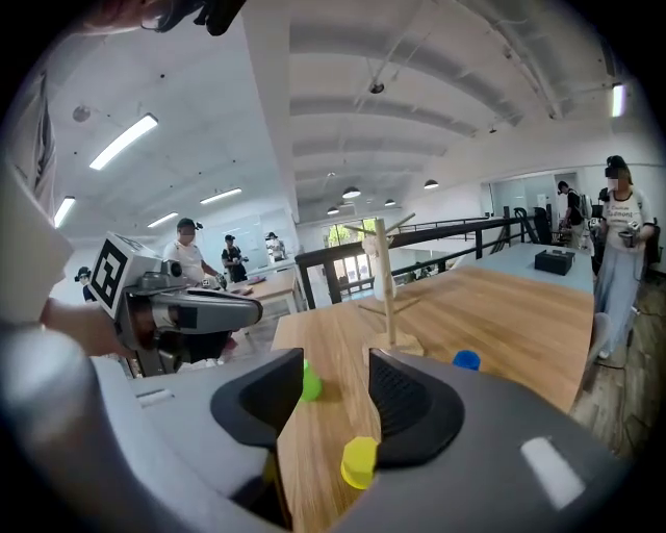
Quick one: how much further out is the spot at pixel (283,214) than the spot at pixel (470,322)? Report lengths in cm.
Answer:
approx. 475 centimetres
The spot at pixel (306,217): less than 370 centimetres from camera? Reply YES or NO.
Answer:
NO
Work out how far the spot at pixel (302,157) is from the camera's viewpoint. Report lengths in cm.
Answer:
approx. 387 centimetres
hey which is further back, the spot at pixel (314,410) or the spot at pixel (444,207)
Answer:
the spot at pixel (444,207)
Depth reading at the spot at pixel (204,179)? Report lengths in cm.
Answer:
approx. 336 centimetres
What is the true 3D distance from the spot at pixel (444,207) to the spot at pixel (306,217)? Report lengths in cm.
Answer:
approx. 575 centimetres
